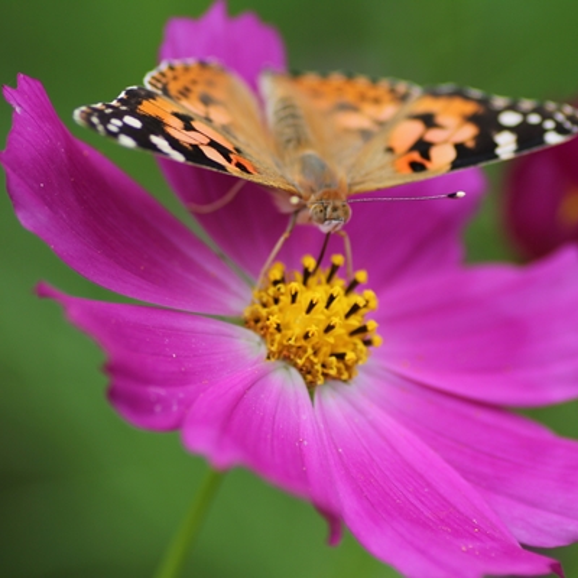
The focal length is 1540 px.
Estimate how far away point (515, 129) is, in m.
0.172
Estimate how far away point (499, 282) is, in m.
0.185
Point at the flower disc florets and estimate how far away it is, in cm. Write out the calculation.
Location: (314, 320)
Opposite edges: (256, 288), (366, 350)
Size in the image = √((366 − 256)² + (350 − 288)²) = 126 px
Actual size ≈ 1.4 cm
Distance = focal length × actual size / size in the image = 1540 × 1.4 / 126 = 17.1 cm
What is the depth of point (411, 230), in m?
0.185
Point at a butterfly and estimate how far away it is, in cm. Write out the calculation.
Location: (325, 129)
Opposite edges: (74, 116), (577, 133)
Size in the image = √((577 − 74)² + (133 − 116)²) = 503 px
Actual size ≈ 5.6 cm
Distance = focal length × actual size / size in the image = 1540 × 5.6 / 503 = 17.1 cm
